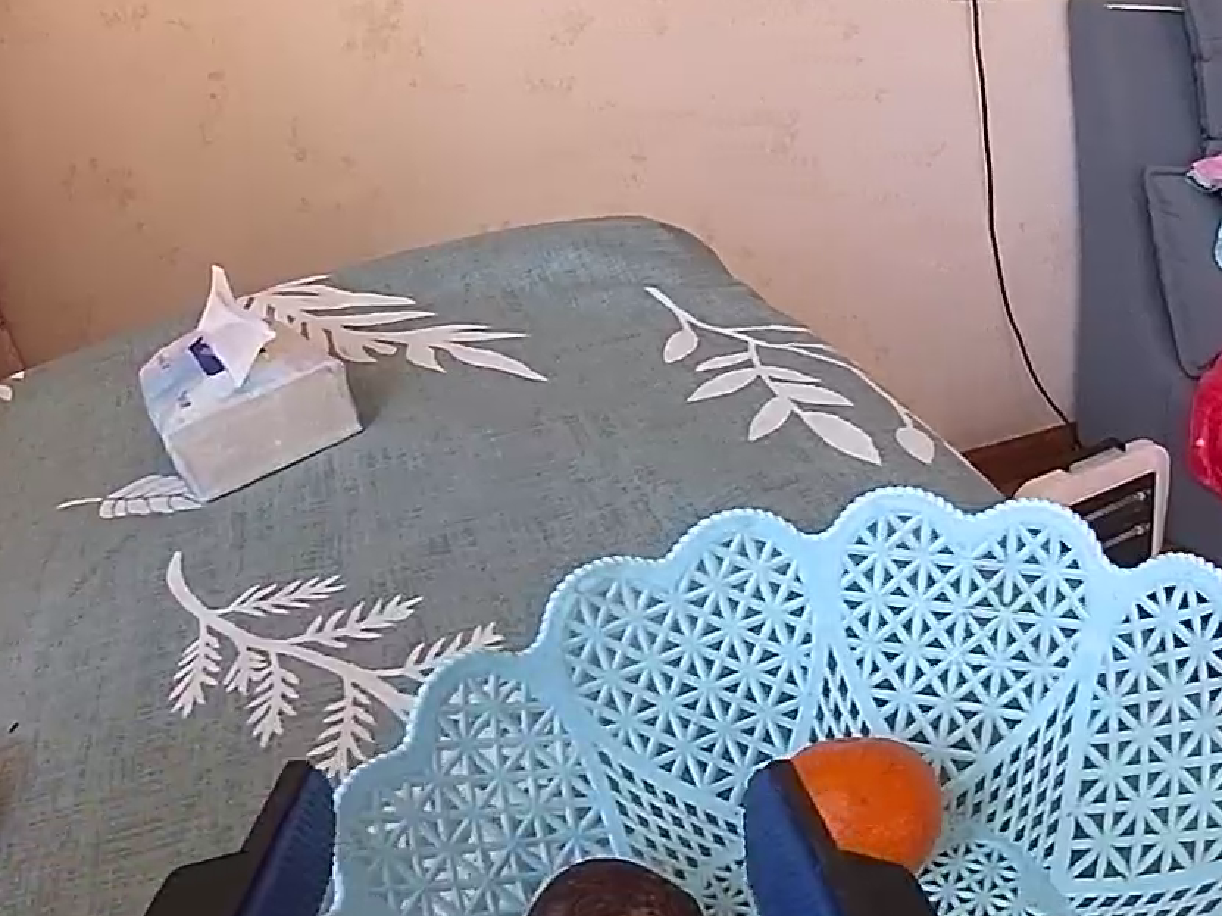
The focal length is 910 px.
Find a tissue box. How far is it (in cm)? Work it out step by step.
Position in the image: (291, 403)
Endpoints: (161, 439), (336, 360)
Span in pixels = √((336 − 161)² + (439 − 360)²) = 192 px
Real span ≈ 9.1 cm
Depth = focal length × real span ÷ span in pixels = 910 × 9.1 ÷ 192 = 43.1 cm
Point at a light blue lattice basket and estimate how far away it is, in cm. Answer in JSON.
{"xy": [1158, 815], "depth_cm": 15.9}
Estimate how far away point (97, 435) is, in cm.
51.4
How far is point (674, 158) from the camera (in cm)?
116.5
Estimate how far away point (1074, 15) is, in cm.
106.7
